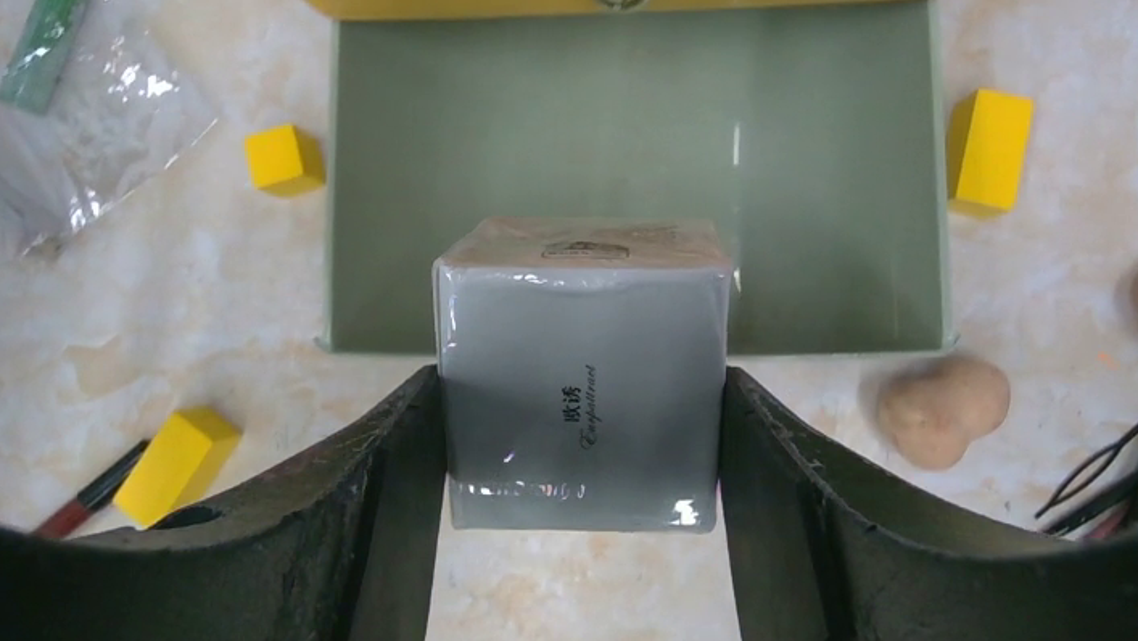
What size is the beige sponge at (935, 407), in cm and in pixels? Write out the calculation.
True size ≈ 5.4 cm
Edges: (892, 445), (989, 362)
Size in the image = √((989 - 892)² + (445 - 362)²) = 128 px
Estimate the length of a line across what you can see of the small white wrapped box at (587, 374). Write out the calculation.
True size ≈ 5.2 cm
Edges: (440, 372), (723, 376)
Size in the image = √((723 - 440)² + (376 - 372)²) = 283 px
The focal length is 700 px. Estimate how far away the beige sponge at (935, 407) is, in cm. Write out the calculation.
Depth = focal length × true size / size in the image = 700 × 5.4 / 128 = 29.5 cm
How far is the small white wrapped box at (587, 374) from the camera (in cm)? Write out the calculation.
Depth = focal length × true size / size in the image = 700 × 5.2 / 283 = 12.9 cm
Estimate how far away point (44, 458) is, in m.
0.340
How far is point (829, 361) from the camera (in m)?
0.320
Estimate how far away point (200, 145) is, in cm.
34.6
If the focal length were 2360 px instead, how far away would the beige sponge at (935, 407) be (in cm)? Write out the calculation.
Depth = focal length × true size / size in the image = 2360 × 5.4 / 128 = 99.6 cm
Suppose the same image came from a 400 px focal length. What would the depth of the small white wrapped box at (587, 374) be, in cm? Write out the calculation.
Depth = focal length × true size / size in the image = 400 × 5.2 / 283 = 7.3 cm
